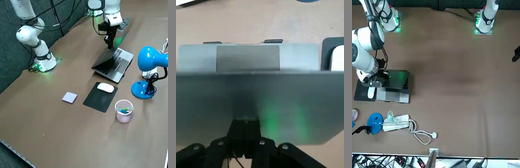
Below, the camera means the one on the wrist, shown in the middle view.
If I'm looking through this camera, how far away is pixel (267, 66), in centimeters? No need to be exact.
I'd say 29 centimeters.
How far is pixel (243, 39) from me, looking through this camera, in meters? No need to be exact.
Close to 0.31 meters.
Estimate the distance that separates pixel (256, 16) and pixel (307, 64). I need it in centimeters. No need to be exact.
It's about 15 centimeters.
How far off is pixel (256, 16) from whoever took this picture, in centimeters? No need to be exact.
It's 30 centimeters away.
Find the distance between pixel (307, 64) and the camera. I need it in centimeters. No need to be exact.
29 centimeters.
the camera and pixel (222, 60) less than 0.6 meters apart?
Yep
